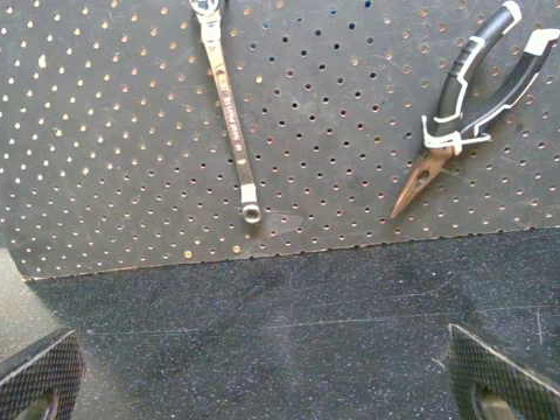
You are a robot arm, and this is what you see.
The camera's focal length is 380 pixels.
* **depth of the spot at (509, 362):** 7.5 centimetres
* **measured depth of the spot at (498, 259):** 32.8 centimetres
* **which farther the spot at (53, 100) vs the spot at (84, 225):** The spot at (84, 225)
